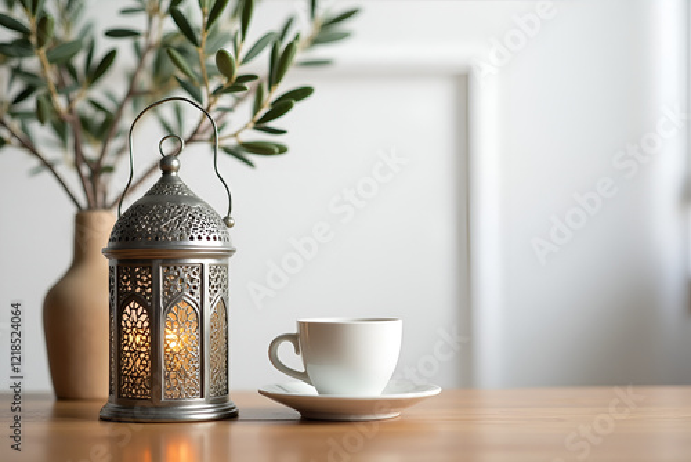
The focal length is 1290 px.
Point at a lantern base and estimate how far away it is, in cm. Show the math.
Pixel: (167, 412)
Endpoints: (98, 414), (237, 411)
Size in pixels = √((237 − 98)² + (414 − 411)²) = 139 px
Physical size ≈ 11.5 cm
Depth = focal length × physical size / size in pixels = 1290 × 11.5 / 139 = 106.7 cm
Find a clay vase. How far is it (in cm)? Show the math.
Pixel: (80, 314)
Endpoints: (73, 399), (90, 210)
Size in pixels = √((90 − 73)² + (399 − 210)²) = 190 px
Physical size ≈ 18.5 cm
Depth = focal length × physical size / size in pixels = 1290 × 18.5 / 190 = 125.6 cm
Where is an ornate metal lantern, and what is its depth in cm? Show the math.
Pixel: (169, 302)
Endpoints: (166, 421), (174, 97)
Size in pixels = √((174 − 166)² + (421 − 97)²) = 324 px
Physical size ≈ 27.1 cm
Depth = focal length × physical size / size in pixels = 1290 × 27.1 / 324 = 107.9 cm
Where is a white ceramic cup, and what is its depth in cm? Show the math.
Pixel: (343, 353)
Endpoints: (268, 354), (398, 353)
Size in pixels = √((398 − 268)² + (354 − 353)²) = 130 px
Physical size ≈ 10.9 cm
Depth = focal length × physical size / size in pixels = 1290 × 10.9 / 130 = 108.2 cm
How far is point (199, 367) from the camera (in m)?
1.078
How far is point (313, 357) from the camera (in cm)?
109.1
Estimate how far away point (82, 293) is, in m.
1.268
